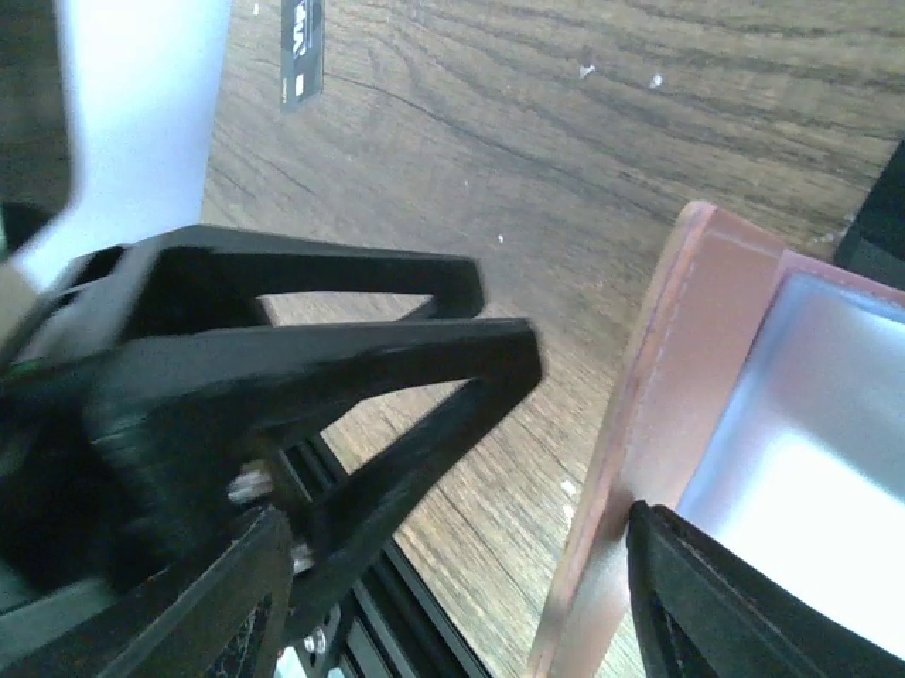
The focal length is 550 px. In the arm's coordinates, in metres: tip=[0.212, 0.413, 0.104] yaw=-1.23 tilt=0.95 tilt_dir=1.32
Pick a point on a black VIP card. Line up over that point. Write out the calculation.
Black VIP card: pixel (293, 67)
Spot straight below the gripper: (692, 473)
Offset right in the image ≈ -0.239 m
Offset up in the image ≈ 0.207 m
Image right, in the arm's axes = (cos(yaw), sin(yaw)) = (cos(-1.23), sin(-1.23)) = (0.334, -0.942)
Image up, in the arm's axes = (-sin(yaw), cos(yaw)) = (0.942, 0.334)
Move = offset right · image right + offset up · image up = -0.239 · (0.334, -0.942) + 0.207 · (0.942, 0.334) = (0.115, 0.294) m
Target = tip + move = (0.212, 0.413) + (0.115, 0.294) = (0.327, 0.707) m
Distance to move = √(0.115² + 0.294²) = 0.316 m
Lined up already (within 0.02 m)? 0.316 ≥ 0.02, so no
